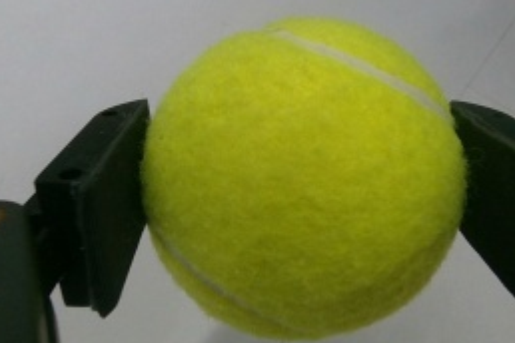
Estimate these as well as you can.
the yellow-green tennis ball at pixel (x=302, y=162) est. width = 2.6 inches.
